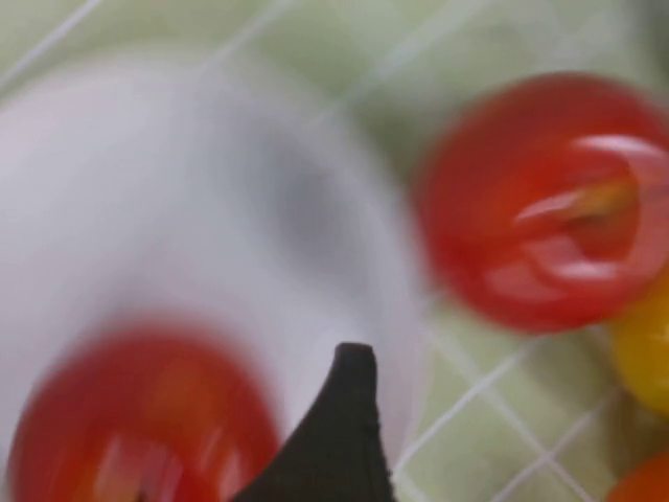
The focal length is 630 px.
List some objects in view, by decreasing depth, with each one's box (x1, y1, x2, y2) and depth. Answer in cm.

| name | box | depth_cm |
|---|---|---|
| white bowl | [0, 49, 425, 465] | 23.1 |
| yellow fruit | [606, 271, 669, 417] | 21.2 |
| red tomato | [416, 73, 669, 332] | 17.2 |

